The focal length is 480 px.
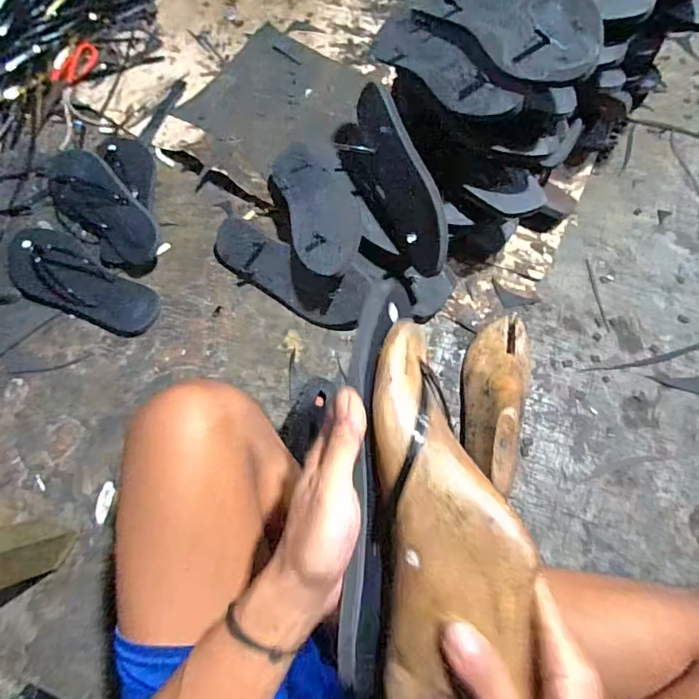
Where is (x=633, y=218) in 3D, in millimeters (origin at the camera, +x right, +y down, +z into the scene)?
(444, -209, 717)

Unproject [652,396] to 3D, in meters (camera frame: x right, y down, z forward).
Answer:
(0.401, 0.057, 0.632)

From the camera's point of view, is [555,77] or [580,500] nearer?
[555,77]

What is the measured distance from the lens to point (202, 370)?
659 millimetres

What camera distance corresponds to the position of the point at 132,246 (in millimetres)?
703

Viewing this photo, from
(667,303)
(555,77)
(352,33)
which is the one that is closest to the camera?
(555,77)

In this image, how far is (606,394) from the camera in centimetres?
63.6

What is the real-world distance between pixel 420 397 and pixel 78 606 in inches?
20.28

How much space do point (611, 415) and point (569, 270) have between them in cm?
21.5

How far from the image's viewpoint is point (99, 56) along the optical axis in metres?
0.852

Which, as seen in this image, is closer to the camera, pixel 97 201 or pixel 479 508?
pixel 479 508

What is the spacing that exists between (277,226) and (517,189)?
36.4 centimetres

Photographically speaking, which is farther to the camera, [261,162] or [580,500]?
[261,162]

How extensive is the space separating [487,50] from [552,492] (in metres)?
0.518

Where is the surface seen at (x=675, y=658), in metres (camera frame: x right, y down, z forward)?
(0.249, 0.231, 0.386)

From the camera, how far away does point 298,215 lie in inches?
24.80

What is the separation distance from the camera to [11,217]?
2.449 ft

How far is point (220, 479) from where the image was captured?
0.388m

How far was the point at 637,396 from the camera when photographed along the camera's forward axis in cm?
63.4

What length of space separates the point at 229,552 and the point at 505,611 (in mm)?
204

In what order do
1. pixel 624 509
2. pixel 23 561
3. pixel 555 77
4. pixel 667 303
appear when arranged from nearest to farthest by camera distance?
pixel 555 77 < pixel 23 561 < pixel 624 509 < pixel 667 303

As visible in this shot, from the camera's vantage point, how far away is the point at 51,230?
2.394 feet

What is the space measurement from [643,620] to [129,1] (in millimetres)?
1247
